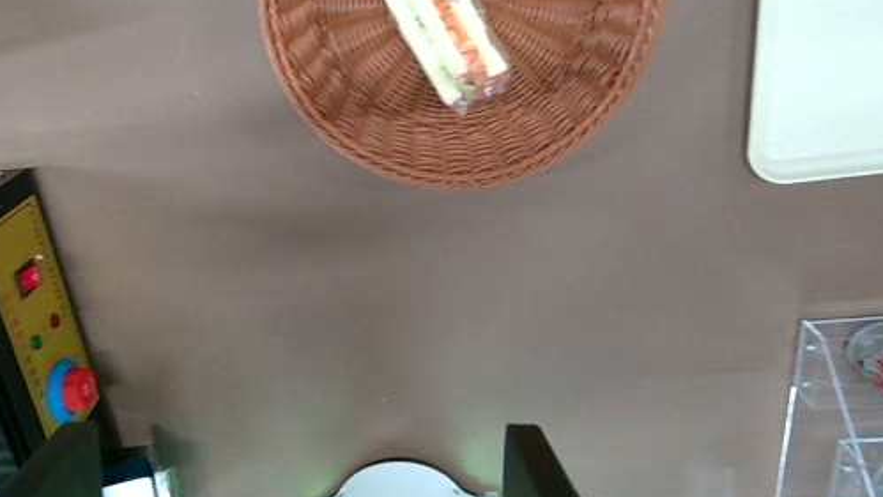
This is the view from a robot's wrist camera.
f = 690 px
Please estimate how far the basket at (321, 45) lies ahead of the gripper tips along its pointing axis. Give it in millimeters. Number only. 415
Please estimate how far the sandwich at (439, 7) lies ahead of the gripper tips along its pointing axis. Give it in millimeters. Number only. 329
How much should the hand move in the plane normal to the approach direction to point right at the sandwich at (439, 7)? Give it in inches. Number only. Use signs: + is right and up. [+2.7, +5.5]
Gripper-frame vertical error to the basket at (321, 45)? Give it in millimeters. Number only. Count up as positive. +122
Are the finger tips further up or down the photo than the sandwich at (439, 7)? down
